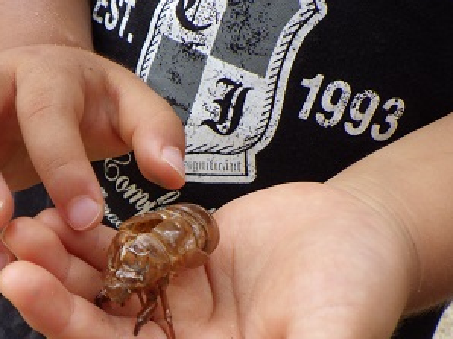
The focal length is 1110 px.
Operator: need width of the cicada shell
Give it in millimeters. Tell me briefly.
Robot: Around 15 millimetres, I'd say.
